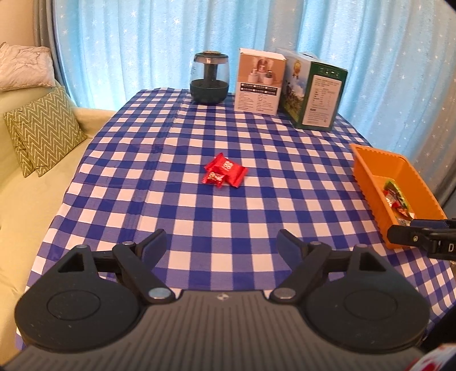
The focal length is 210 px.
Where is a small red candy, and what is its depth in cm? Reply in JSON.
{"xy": [235, 173], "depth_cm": 38.3}
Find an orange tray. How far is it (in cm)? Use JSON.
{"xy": [376, 166], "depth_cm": 43.3}
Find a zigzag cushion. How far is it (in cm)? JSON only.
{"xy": [46, 125], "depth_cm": 79.0}
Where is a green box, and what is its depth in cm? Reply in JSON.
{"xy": [312, 89], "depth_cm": 49.4}
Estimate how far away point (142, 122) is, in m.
0.527
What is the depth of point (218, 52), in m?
0.583
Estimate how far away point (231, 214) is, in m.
0.335
